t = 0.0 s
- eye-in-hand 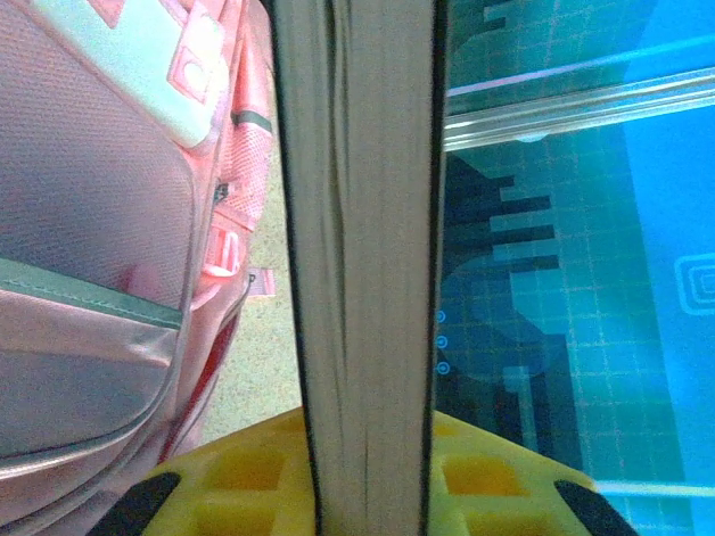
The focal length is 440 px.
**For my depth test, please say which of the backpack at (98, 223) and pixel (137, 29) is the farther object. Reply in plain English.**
Pixel (137, 29) is deeper.

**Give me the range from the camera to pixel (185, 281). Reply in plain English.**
Close to 8.2 inches.

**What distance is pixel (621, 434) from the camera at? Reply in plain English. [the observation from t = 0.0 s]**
Around 21.9 inches.

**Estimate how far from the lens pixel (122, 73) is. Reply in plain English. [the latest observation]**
Depth: 7.1 inches.

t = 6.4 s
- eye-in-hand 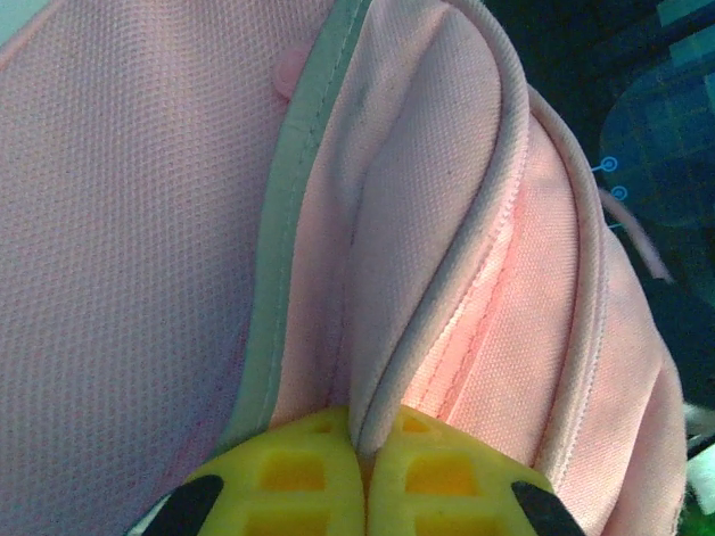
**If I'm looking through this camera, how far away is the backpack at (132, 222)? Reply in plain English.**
Looks like 3.9 inches.

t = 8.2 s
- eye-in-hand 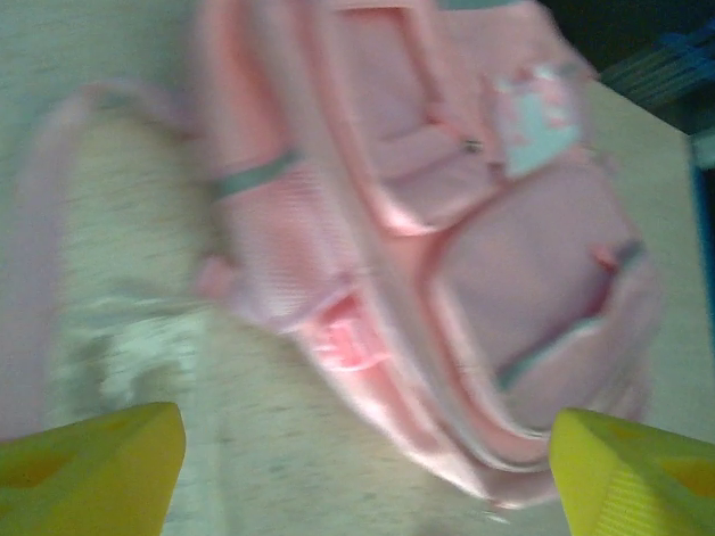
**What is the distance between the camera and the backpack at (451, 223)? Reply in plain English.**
Looks like 11.0 inches.

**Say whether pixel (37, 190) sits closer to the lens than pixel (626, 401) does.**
yep

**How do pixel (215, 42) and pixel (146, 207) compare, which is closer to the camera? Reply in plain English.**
I'd say pixel (215, 42).

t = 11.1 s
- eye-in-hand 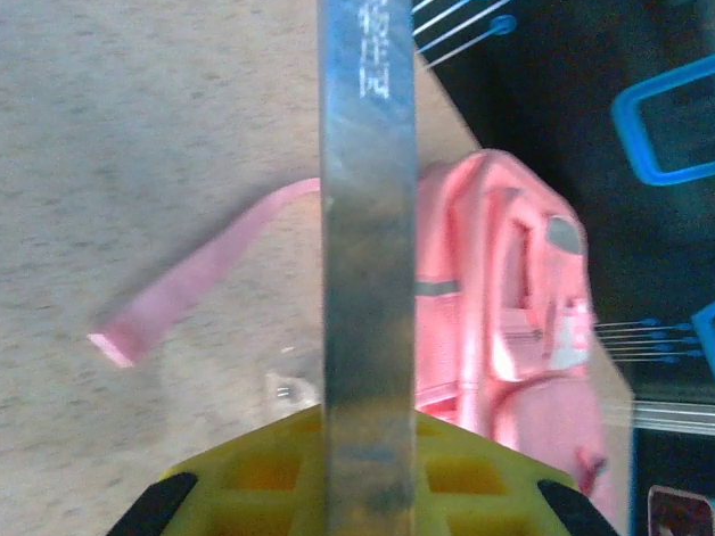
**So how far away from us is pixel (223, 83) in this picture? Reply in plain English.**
It's roughly 11.1 inches from the lens.

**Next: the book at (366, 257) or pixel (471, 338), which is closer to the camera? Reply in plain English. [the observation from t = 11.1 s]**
Looks like the book at (366, 257).

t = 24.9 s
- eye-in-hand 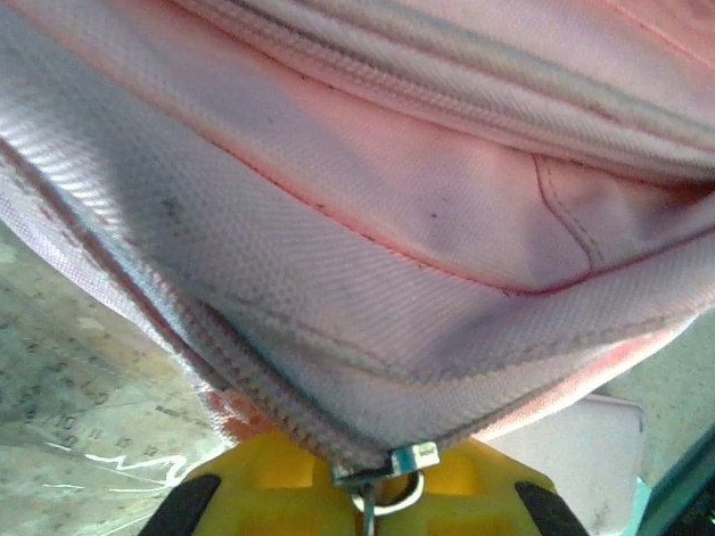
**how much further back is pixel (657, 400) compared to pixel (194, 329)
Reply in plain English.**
By about 11.0 inches.

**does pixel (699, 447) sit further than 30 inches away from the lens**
nope

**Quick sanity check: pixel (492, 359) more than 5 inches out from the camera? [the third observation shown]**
yep

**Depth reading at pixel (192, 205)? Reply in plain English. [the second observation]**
It's 3.9 inches away.

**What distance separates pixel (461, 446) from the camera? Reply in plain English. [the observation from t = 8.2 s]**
Maybe 10.5 inches.

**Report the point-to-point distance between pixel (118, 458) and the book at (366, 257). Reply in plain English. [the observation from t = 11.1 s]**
I'd say 8.5 inches.

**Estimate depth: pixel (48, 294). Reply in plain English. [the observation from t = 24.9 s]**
About 5.6 inches.

